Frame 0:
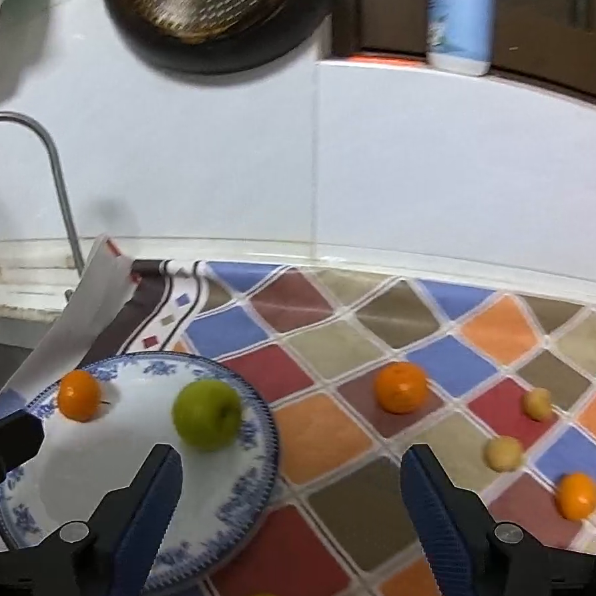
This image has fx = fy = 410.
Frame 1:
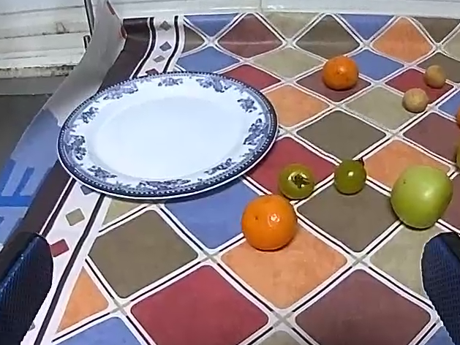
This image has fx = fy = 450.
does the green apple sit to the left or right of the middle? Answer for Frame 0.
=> Left
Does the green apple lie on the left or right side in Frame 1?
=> Right
